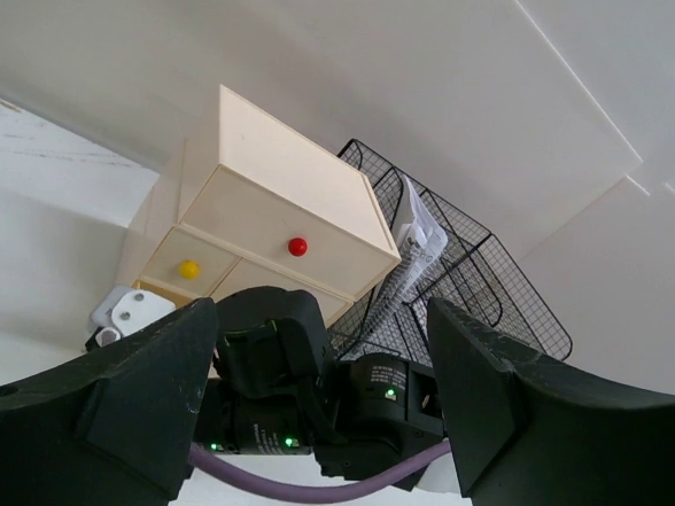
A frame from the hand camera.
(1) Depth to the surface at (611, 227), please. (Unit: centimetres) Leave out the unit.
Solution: 96.9
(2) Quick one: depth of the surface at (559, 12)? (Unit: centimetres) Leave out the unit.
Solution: 72.4
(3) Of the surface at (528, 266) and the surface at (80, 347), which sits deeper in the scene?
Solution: surface at (528, 266)
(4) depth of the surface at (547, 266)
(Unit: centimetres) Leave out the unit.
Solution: 105.3
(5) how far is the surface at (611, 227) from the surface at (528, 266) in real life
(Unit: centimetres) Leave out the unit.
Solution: 19.8
